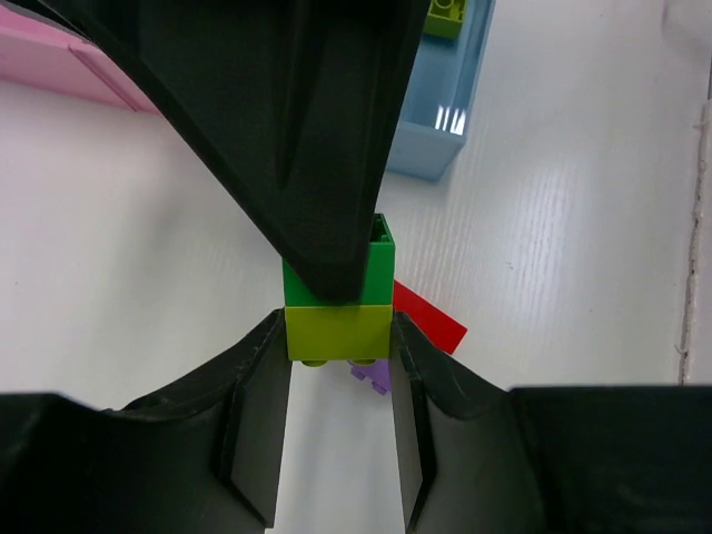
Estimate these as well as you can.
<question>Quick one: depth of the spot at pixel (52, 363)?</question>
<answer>Approx. 0.286 metres.</answer>
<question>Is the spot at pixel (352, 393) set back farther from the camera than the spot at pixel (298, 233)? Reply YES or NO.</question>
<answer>YES.</answer>
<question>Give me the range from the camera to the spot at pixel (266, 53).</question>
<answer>Approx. 0.089 metres.</answer>
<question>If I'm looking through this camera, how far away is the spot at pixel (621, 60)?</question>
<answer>Approx. 0.318 metres.</answer>
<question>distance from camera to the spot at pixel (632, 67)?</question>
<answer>Approx. 0.317 metres.</answer>
